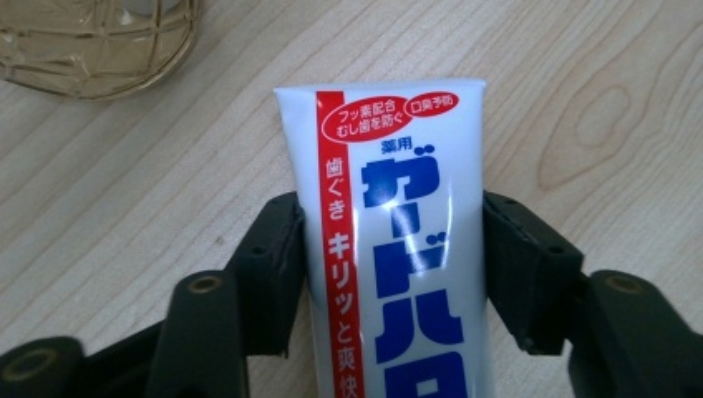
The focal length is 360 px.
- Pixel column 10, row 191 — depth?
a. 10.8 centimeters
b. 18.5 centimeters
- a.
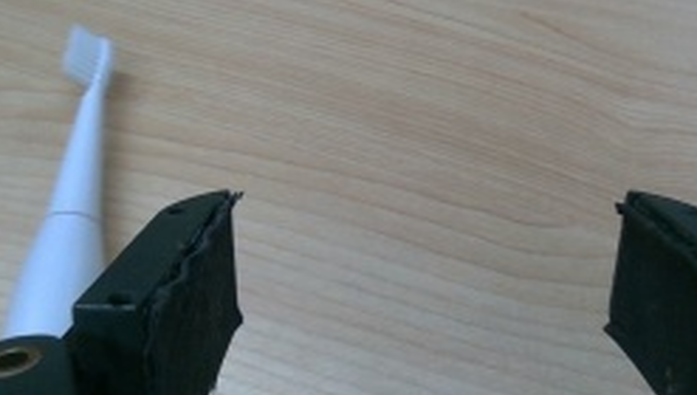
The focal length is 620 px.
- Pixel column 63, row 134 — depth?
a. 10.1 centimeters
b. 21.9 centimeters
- b.
